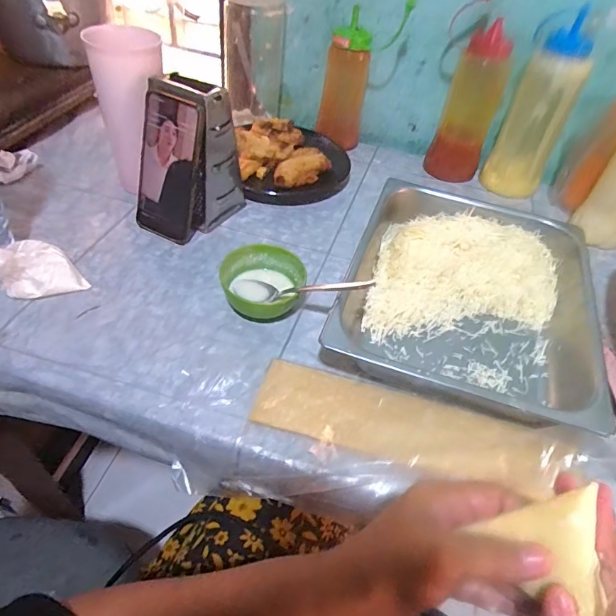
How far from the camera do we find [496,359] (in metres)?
0.497

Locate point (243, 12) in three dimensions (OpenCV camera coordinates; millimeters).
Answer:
(-97, -446, 692)

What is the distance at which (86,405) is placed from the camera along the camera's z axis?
432mm

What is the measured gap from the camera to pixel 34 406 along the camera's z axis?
49.1 cm

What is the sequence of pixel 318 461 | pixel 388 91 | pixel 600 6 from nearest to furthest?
pixel 318 461, pixel 600 6, pixel 388 91

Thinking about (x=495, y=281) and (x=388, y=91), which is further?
(x=388, y=91)

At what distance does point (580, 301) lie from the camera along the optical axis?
49.7cm

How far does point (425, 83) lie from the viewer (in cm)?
74.4

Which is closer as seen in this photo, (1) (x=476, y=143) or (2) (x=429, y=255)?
(2) (x=429, y=255)

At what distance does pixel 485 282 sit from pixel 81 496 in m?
1.062

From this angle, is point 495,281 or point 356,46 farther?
point 356,46

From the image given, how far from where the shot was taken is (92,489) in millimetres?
1133

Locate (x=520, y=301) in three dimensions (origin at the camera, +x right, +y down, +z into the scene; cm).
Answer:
(25.2, -0.8, 54.1)

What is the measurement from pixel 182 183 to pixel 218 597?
1.439 ft

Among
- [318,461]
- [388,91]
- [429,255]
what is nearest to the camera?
[318,461]

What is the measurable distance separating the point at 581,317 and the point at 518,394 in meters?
0.111

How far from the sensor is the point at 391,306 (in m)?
0.518

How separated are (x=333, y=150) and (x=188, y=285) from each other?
1.178 feet

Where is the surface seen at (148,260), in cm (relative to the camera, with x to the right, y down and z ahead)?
(-19.5, -5.9, 56.0)

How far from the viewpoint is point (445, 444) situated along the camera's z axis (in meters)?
0.398

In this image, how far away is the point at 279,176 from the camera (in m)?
0.657

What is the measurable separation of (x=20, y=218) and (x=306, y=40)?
521 mm

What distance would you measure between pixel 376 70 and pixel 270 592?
75.5 centimetres
